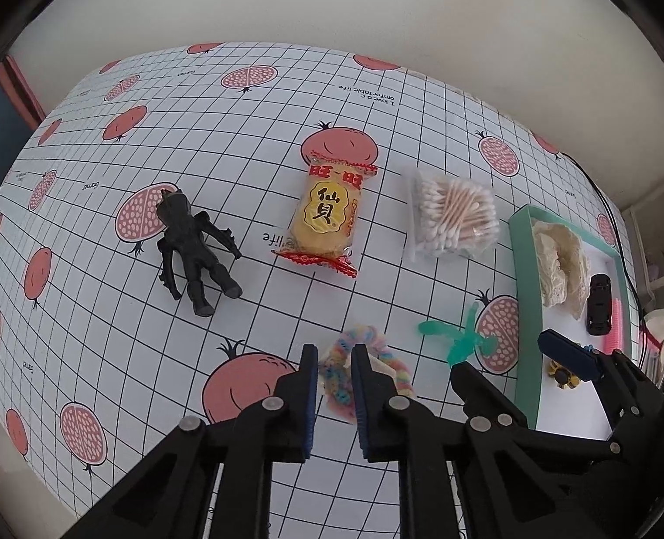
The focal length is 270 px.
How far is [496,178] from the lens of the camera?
0.783 ft

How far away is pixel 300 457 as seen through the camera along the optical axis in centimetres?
6.1

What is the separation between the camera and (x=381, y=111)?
252 mm

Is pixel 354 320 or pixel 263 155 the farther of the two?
pixel 263 155

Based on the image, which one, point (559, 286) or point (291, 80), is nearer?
point (559, 286)

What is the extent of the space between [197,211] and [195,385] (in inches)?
5.21

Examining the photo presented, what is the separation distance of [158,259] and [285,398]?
163 millimetres

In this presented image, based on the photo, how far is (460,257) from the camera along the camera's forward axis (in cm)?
20.1

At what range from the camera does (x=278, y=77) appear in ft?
0.859

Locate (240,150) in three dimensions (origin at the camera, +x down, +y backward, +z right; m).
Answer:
(-0.109, -0.217, -0.082)

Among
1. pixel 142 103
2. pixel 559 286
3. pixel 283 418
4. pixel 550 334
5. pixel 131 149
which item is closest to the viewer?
pixel 283 418

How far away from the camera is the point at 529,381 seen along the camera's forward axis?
15.5 centimetres

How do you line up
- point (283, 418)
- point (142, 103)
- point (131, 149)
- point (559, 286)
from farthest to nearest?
point (142, 103) > point (131, 149) > point (559, 286) > point (283, 418)

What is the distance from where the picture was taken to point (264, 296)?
176mm

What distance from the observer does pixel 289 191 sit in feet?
0.673

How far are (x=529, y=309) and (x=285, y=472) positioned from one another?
22.3 centimetres

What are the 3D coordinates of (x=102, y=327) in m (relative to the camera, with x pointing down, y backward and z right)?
(0.043, -0.154, -0.186)

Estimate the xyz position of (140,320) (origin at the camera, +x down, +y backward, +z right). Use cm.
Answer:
(3.6, -16.1, -14.3)

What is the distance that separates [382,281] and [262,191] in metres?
0.116

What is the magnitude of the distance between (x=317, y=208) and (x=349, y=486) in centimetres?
19.0

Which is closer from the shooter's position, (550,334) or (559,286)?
(550,334)

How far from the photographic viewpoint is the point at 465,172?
23.4 cm

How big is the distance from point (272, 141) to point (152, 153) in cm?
12.9
